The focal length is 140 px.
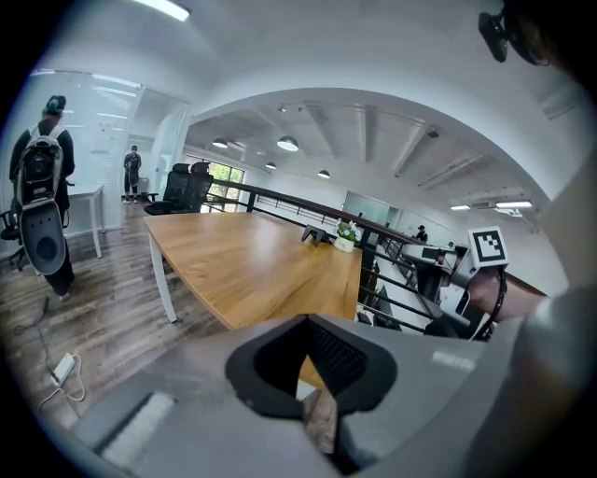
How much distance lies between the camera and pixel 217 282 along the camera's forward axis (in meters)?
0.319

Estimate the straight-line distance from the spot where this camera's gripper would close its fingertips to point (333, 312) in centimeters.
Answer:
27.6

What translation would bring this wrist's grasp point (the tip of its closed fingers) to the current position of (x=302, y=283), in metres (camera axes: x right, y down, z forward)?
(-0.003, 0.080, 0.324)

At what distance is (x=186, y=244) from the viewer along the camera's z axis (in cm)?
42.5

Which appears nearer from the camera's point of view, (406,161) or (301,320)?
(301,320)

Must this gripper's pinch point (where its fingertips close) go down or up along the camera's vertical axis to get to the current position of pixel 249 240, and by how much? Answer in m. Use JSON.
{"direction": "up", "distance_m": 0.058}

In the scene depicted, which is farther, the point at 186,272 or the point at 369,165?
the point at 369,165

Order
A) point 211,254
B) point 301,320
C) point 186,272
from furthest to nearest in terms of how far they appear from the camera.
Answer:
point 211,254
point 186,272
point 301,320

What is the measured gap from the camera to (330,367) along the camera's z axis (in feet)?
0.235

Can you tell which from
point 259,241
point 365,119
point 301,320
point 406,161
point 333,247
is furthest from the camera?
point 406,161

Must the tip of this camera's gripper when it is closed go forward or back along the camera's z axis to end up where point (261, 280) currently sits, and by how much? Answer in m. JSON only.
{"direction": "forward", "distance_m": 0.276}

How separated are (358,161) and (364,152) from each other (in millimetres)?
842

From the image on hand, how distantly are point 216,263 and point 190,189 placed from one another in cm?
166.5

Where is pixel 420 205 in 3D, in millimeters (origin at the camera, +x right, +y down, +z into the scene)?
(4688, -1402, 4487)

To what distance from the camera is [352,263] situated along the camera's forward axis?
0.717m

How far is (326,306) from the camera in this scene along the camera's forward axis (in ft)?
1.166

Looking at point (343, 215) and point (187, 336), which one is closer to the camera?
point (187, 336)

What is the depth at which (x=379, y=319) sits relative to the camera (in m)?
1.035

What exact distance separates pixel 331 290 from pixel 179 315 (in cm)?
115.5

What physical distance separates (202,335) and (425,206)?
699.3 centimetres

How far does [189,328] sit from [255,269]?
89.4 centimetres

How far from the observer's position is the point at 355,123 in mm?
3044

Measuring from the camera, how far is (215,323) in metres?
0.884

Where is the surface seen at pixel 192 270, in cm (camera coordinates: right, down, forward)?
(-29.2, 7.8, 32.1)

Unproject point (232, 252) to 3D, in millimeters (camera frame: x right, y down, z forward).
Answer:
(-251, 41, 485)

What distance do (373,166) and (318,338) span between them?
6281 millimetres

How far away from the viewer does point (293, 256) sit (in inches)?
23.82
